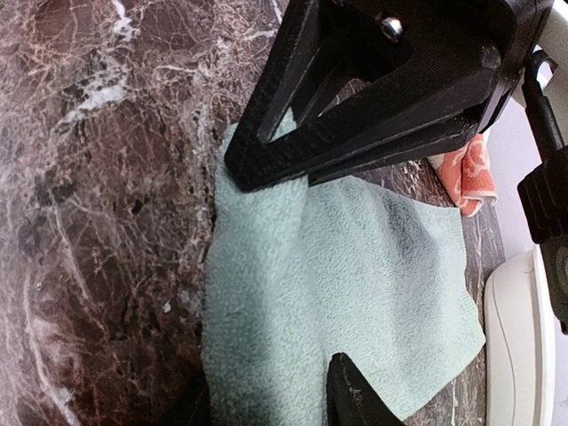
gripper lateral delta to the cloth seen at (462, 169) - Right by 8 inches
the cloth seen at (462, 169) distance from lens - 11 inches
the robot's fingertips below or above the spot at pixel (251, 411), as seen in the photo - Above
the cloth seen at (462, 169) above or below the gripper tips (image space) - Above
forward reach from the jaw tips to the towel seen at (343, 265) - 2 inches
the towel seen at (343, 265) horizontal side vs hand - Right
